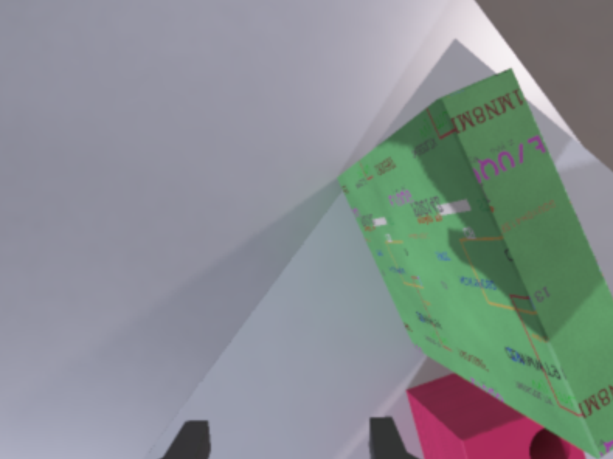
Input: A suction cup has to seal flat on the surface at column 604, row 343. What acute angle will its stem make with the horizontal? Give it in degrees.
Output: 90 deg
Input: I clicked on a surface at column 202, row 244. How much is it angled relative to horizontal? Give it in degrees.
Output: 0 deg
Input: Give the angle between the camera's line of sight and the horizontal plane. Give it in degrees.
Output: 83 deg
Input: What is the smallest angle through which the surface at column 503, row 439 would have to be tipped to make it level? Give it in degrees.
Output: 0 deg
